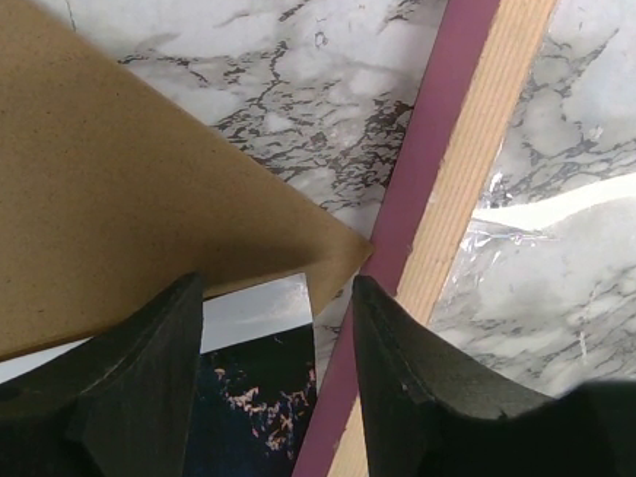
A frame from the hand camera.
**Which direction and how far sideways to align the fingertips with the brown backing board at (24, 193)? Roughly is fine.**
56 mm left, roughly.

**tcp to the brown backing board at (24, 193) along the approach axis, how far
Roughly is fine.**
Something like 6 mm.

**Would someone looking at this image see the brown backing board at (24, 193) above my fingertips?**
Yes.

